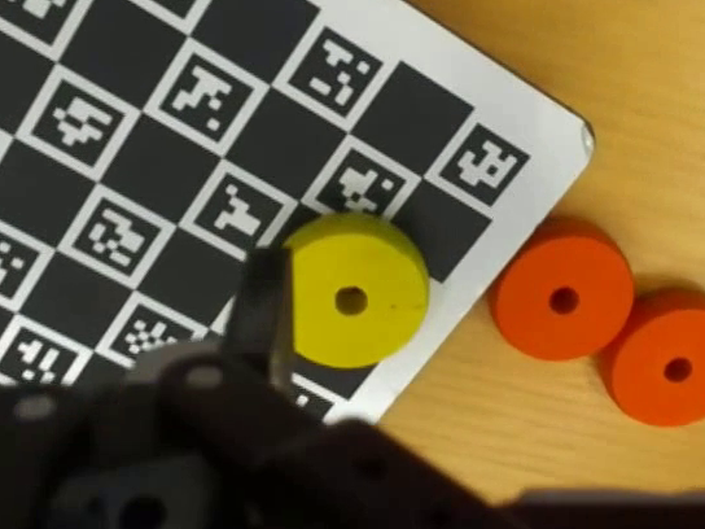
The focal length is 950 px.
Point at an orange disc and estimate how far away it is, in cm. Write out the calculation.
Pixel: (560, 302)
Endpoints: (521, 351), (611, 241)
Apparent size = √((611 − 521)² + (351 − 241)²) = 142 px
Physical size ≈ 3.6 cm
Depth = focal length × physical size / apparent size = 950 × 3.6 / 142 = 24.1 cm
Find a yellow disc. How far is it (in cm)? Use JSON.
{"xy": [359, 266], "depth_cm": 21.2}
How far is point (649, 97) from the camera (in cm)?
23.1
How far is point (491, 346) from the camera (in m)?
0.252
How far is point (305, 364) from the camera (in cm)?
23.2
